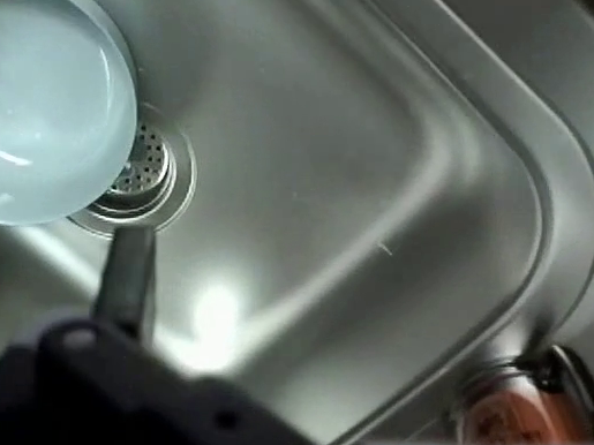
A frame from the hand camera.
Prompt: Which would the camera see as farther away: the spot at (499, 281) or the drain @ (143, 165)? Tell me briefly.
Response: The drain @ (143, 165) is further.

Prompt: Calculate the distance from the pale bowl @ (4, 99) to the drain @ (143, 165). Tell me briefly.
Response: It's about 11.4 centimetres.

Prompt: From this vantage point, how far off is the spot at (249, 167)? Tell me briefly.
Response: 63.4 centimetres, roughly.

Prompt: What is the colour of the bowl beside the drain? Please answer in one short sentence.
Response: The bowl is a pale bluish white.

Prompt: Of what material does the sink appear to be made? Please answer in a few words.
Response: Stainless steel

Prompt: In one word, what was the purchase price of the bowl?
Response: Unknown

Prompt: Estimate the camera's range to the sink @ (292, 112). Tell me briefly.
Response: I'd estimate 61.4 centimetres.

